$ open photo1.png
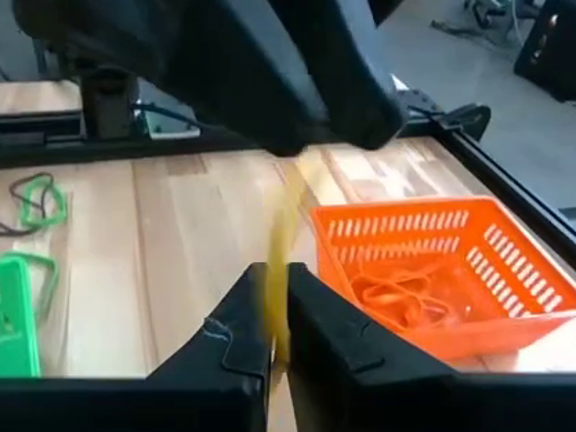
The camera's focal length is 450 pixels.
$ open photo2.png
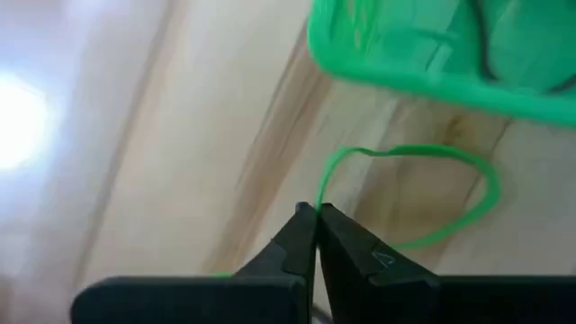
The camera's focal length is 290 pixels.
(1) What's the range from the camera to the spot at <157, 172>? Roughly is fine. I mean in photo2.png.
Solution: 5 inches.
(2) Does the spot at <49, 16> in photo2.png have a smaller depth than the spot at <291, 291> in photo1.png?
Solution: Nope.
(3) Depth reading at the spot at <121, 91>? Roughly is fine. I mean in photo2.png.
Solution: 5 inches.
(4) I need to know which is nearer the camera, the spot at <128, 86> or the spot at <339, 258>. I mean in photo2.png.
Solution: The spot at <339, 258>.
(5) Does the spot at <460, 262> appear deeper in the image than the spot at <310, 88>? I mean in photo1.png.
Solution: Yep.
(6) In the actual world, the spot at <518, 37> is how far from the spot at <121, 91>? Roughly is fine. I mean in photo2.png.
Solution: 6 inches.
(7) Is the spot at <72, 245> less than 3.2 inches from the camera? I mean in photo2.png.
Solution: Nope.
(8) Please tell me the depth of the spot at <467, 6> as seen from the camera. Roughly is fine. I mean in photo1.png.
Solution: 156 inches.
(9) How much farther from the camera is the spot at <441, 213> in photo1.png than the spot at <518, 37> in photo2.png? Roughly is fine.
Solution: 10 inches.
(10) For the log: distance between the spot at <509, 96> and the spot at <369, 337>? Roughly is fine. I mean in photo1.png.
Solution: 123 inches.
